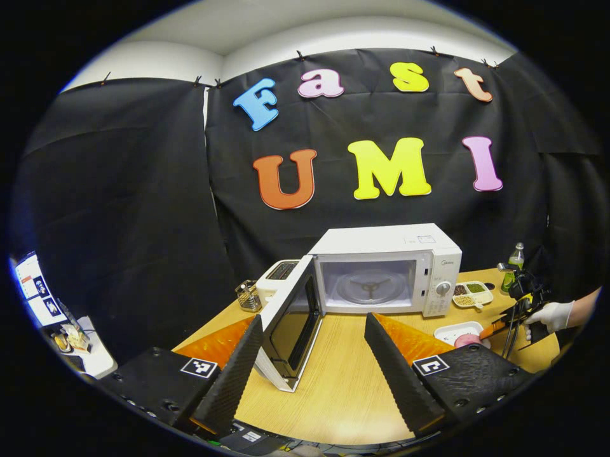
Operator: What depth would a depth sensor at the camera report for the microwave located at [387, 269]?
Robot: ~70.3 cm
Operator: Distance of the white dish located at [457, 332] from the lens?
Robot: ~37.1 cm
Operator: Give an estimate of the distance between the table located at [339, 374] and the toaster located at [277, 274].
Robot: ~40.1 cm
